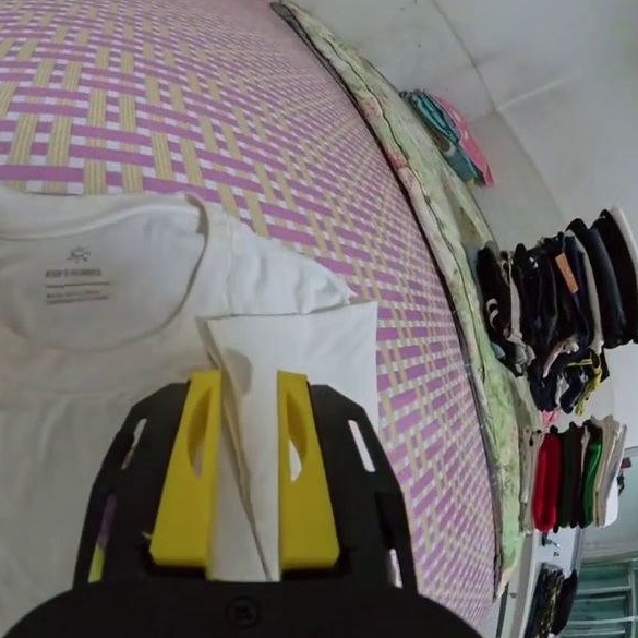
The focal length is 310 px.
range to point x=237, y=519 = 13.9 centimetres.
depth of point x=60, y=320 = 11.2 centimetres.
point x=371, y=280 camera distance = 36.2 centimetres.
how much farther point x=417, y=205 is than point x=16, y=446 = 55.6 centimetres.
